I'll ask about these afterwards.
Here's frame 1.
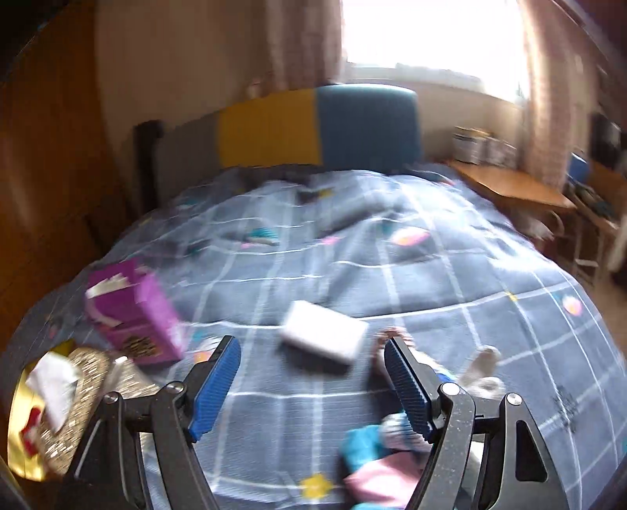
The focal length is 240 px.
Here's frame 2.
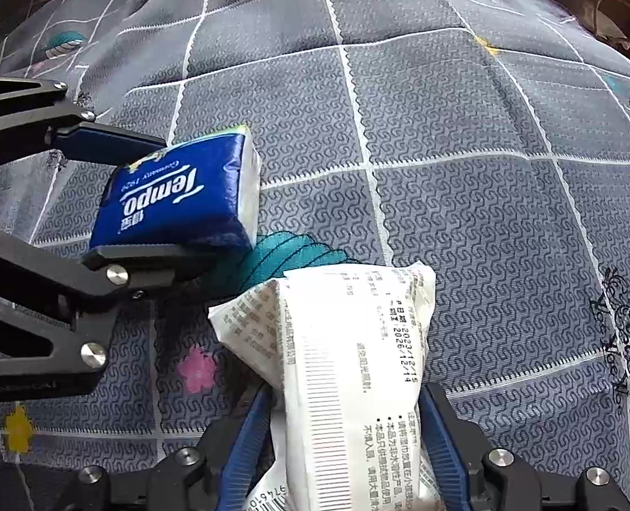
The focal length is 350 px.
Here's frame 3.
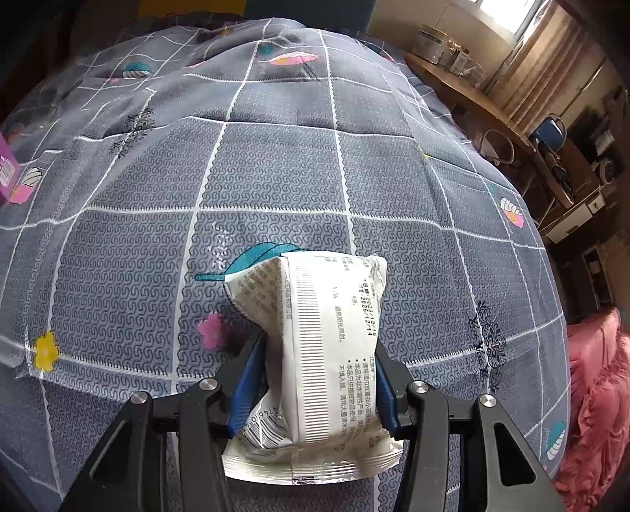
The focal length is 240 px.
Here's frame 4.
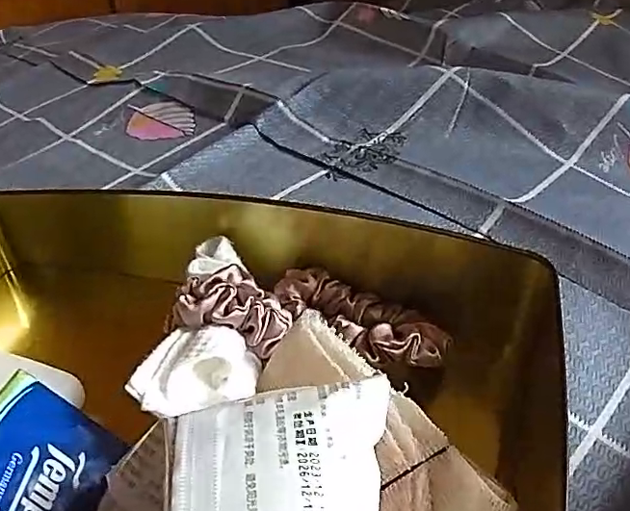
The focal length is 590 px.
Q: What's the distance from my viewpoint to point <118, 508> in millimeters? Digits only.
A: 144
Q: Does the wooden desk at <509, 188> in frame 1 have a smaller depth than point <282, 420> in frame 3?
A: No.
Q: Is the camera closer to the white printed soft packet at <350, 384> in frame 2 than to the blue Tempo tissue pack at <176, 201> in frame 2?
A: Yes.
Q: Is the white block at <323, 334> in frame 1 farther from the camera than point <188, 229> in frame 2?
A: Yes.
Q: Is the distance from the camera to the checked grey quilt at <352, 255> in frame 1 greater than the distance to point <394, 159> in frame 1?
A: No.
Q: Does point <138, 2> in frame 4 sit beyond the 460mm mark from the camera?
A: Yes.
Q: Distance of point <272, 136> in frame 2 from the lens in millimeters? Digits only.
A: 171
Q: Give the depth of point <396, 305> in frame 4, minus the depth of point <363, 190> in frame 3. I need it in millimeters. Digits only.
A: 65
